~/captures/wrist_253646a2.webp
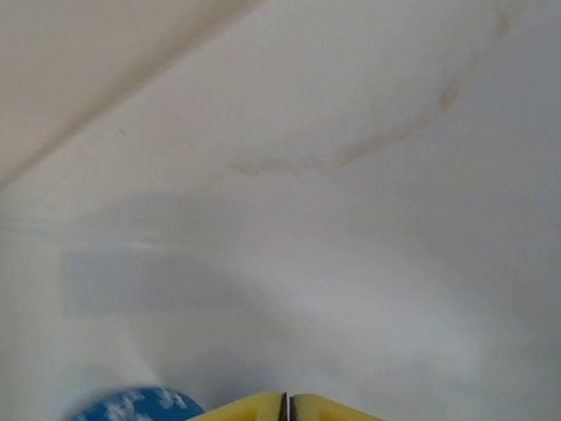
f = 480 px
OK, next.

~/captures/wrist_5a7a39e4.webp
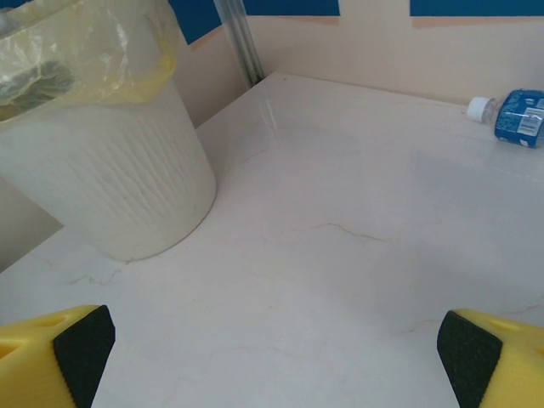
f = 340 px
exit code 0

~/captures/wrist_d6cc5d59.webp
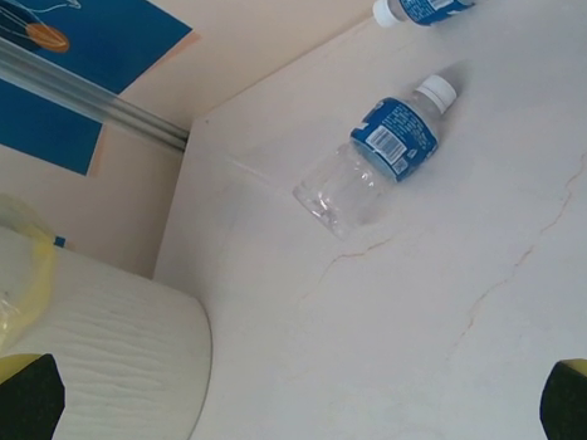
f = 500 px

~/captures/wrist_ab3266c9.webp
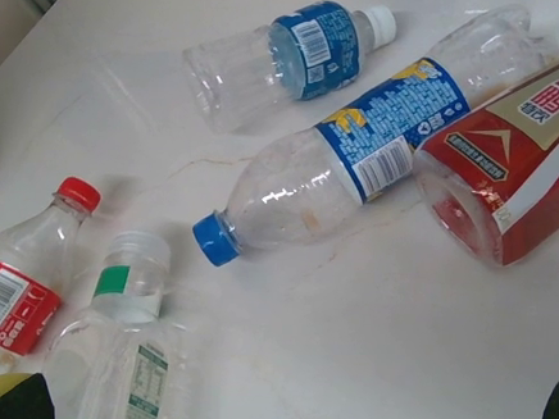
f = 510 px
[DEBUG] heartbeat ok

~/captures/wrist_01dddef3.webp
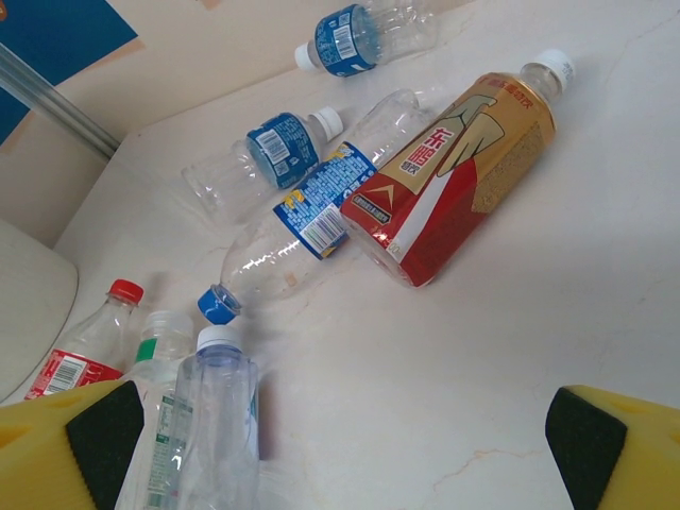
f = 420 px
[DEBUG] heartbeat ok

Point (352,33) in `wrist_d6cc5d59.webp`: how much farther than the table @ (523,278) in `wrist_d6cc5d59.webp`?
9.8 in
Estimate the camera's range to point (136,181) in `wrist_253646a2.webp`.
9.4 in
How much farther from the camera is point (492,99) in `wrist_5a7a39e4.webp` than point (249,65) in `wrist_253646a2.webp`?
9.9 in
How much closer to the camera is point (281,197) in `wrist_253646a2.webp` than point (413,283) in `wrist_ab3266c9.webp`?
4.7 in
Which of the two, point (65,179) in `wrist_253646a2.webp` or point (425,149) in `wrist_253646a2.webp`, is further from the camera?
point (65,179) in `wrist_253646a2.webp`
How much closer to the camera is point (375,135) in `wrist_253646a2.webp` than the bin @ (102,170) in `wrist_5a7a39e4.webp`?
9.1 in
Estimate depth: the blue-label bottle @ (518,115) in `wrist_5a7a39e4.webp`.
15.3 in
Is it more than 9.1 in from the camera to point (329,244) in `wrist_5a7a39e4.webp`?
yep
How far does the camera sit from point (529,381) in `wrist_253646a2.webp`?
3.7 in
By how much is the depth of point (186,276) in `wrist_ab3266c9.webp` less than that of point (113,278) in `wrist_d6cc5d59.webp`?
6.8 in
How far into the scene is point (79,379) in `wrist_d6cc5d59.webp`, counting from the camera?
17.8 in
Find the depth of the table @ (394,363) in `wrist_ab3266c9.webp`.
10.0 in
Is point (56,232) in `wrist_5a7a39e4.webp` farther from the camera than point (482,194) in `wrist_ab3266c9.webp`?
yep
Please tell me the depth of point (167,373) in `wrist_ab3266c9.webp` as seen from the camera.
11.3 in
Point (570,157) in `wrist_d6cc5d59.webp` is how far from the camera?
13.1 in
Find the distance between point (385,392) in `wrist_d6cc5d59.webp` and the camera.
15.1 in
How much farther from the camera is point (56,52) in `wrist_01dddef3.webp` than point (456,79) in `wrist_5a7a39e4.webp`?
6.0 in
